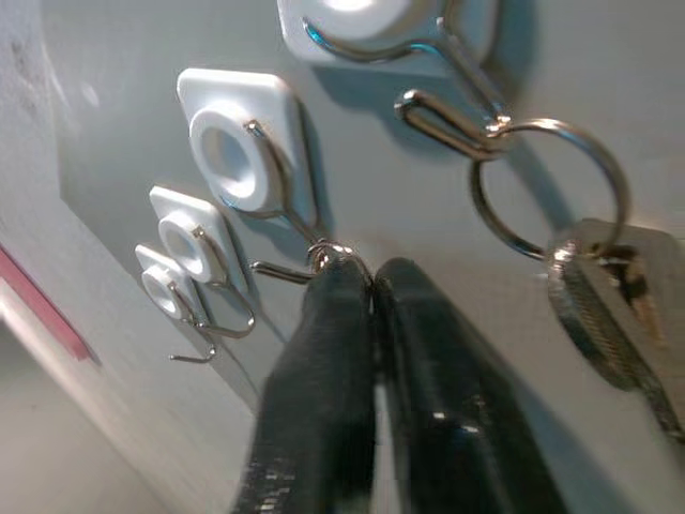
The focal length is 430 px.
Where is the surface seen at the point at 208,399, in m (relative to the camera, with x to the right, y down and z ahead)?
(-0.098, 0.110, 0.318)

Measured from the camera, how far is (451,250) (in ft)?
0.318

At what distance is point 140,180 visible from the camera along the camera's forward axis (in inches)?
7.02

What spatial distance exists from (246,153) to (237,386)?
0.593 ft

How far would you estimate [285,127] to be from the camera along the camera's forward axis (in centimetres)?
10.2

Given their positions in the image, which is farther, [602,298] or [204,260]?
[204,260]

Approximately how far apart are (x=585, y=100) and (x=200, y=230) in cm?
12.6

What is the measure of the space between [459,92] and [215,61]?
0.066 meters

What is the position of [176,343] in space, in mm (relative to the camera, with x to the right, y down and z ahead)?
(-108, 62, 284)

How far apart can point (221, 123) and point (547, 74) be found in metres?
0.076

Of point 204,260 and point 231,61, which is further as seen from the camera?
point 204,260

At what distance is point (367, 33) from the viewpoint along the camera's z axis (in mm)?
69

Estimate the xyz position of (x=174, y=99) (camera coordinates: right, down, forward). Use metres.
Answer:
(-0.049, -0.044, 0.129)

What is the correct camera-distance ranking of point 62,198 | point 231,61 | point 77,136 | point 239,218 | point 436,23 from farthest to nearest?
point 62,198 → point 77,136 → point 239,218 → point 231,61 → point 436,23

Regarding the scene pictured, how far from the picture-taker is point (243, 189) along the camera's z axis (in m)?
0.120

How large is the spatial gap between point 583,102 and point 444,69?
0.022m

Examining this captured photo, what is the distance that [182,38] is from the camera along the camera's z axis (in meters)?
0.112

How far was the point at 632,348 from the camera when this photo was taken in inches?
2.65

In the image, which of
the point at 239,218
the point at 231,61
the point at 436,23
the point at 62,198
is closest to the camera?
the point at 436,23

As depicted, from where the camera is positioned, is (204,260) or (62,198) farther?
(62,198)

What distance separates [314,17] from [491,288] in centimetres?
6.4

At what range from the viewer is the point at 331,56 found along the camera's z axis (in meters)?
0.080

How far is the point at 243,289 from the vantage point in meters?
0.169
